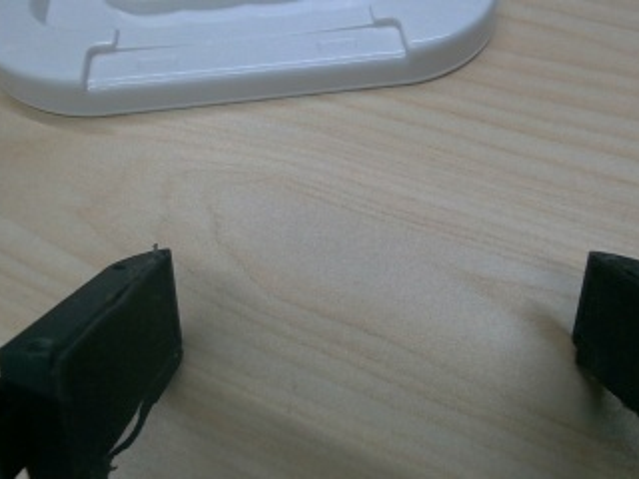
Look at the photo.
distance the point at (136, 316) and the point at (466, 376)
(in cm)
6.8 cm
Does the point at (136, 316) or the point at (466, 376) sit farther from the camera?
the point at (466, 376)
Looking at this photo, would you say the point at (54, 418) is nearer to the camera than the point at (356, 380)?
yes
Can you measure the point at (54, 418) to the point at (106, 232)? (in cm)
6.7 cm
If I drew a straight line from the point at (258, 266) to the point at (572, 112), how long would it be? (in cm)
10.3 cm
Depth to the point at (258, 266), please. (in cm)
10.8 cm
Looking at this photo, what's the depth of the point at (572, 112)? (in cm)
12.7 cm
